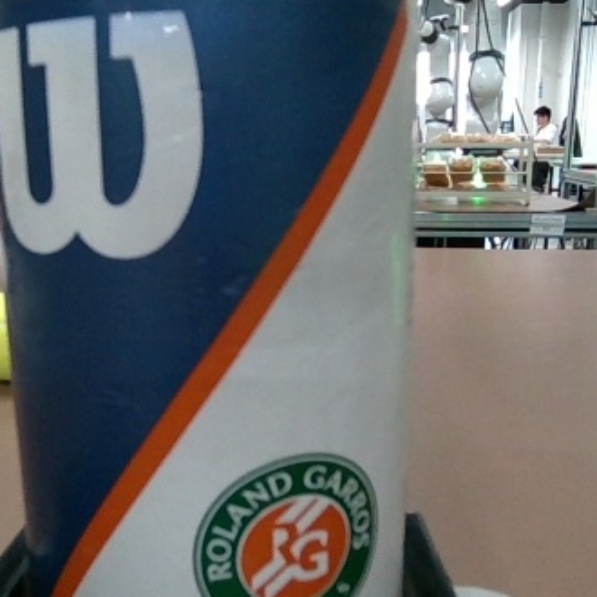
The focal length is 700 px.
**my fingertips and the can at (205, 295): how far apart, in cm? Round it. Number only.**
9

